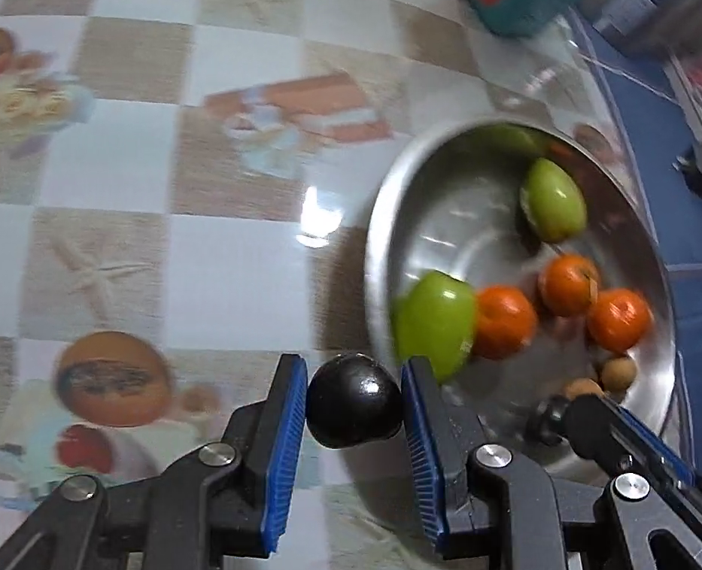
- Depth to the dark round fruit at pixel (354, 410), please. Give it in inches. Reply in plain English.
- Roughly 4.4 inches from the viewpoint.
- How far does the steel bowl at pixel (379, 259) lie from the point of view of this shot (inches)? Reply in plain English.
- Somewhere near 7.6 inches.
- Which has the larger distance to the camera, the surface at (99, 16) or the surface at (34, 407)? Reply in plain English.
- Looks like the surface at (99, 16).
- Who is nearer to the camera, the surface at (5, 489) or the surface at (98, 118)? Reply in plain English.
- The nearer one is the surface at (5, 489).
- Report the depth value at the checked tablecloth at pixel (101, 138). Give it in inches. Reply in plain English.
- I'd estimate 7.6 inches.
- What's the range from the camera to the surface at (122, 222) (inches)? Reply in plain English.
- Depth: 7.4 inches.
- Where along the depth axis is the surface at (141, 355), counting from the camera (inches)? Reply in plain English.
- Roughly 7.0 inches from the viewpoint.
- Please compute the straight-line distance between the dark round fruit at pixel (354, 410) and the steel bowl at pixel (379, 259). Give it in inches. Reply in plain English.
- Somewhere around 3.6 inches.
